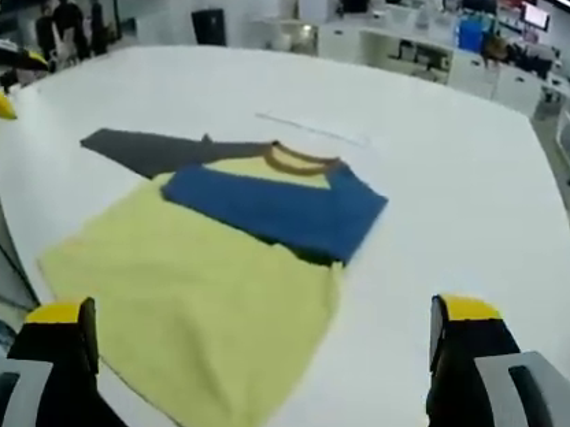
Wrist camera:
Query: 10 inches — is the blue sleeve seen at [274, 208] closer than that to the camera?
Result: No.
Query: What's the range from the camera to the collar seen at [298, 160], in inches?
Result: 19.4 inches.
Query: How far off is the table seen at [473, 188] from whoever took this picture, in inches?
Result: 17.4 inches.
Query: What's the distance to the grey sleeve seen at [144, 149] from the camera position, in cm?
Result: 52.8 centimetres.
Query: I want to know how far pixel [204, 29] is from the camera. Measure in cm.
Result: 230.8 centimetres.
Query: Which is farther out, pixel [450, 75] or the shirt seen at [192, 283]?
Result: Pixel [450, 75].
